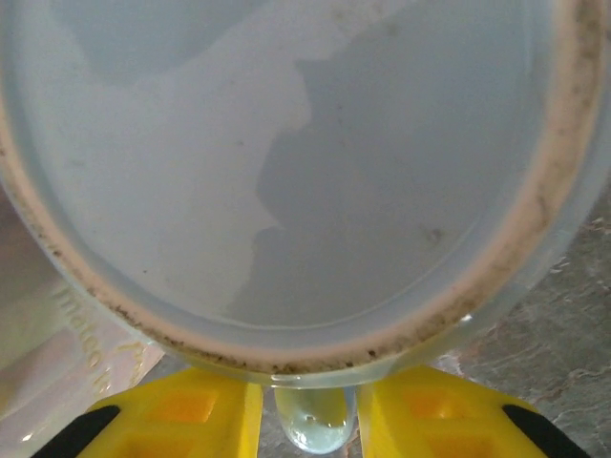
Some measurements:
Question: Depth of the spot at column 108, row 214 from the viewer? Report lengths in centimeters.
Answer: 6.3 cm

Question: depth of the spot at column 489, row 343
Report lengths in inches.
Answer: 5.7 in

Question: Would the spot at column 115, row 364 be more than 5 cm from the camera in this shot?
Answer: Yes

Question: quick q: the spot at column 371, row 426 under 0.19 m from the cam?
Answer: Yes

